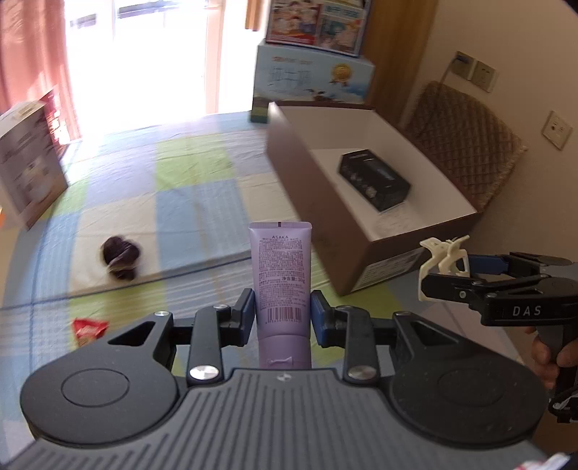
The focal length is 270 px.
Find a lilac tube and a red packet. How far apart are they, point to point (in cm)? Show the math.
Lilac tube: pixel (280, 245), depth ≈ 15.0 cm
Red packet: pixel (87, 330), depth ≈ 22.6 cm
Difference across the image ≈ 24.1 cm
Depth difference = 22.6 - 15.0 = 7.6 cm
Straight-line distance = √(difference across the image² + depth difference²) = √(24.1² + 7.6²) = 25.3 cm
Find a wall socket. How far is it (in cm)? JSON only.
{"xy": [484, 77], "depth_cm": 56.5}
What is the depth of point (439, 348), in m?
0.064
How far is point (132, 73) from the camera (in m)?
1.185
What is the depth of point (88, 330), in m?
0.227
